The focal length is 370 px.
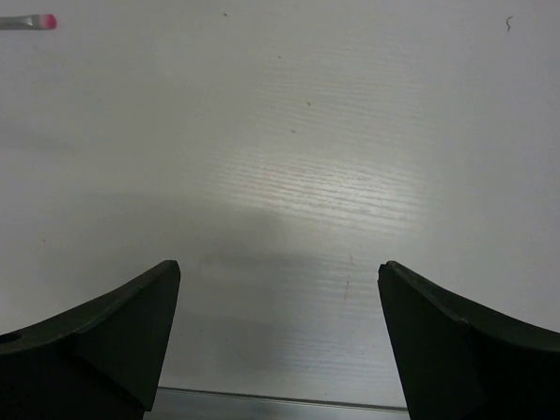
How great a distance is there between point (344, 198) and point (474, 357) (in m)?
0.163

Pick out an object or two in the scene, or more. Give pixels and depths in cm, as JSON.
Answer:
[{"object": "white table", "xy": [353, 125], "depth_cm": 23.6}]

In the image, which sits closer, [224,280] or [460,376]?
[460,376]

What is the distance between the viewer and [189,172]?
229 millimetres

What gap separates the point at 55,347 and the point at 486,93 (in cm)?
26.8

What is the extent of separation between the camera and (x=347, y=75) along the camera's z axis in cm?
23.6

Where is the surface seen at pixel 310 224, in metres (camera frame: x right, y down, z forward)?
(0.019, 0.009, 0.233)

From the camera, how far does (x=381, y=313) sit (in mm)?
235

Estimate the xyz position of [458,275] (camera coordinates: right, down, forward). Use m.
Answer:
(0.116, 0.043, 0.238)

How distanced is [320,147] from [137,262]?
0.440 ft

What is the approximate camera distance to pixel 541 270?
0.242 m

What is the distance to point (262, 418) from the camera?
0.232 m

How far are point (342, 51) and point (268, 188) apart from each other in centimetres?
10.0

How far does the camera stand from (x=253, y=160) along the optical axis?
0.232 meters

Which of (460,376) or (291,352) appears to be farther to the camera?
(291,352)

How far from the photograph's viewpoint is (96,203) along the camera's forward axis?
8.90 inches

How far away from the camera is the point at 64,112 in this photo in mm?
226
